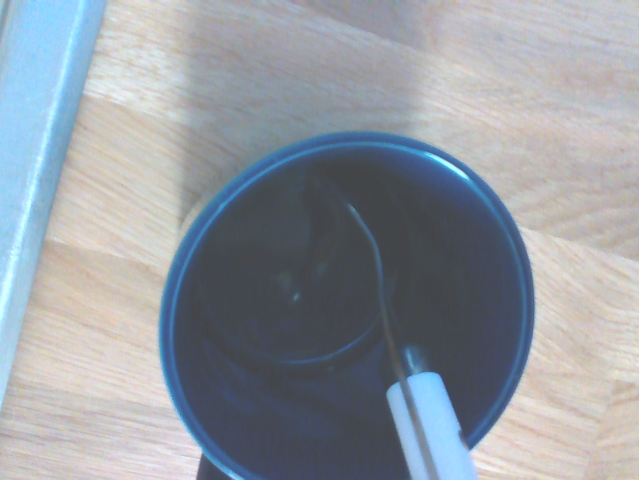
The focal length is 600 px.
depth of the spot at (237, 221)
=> 20.8 centimeters
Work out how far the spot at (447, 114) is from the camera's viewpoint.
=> 22.5 centimeters
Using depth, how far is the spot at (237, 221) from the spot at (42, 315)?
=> 7.3 centimeters
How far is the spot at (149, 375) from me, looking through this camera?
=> 21.6 centimeters
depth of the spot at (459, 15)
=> 22.2 centimeters
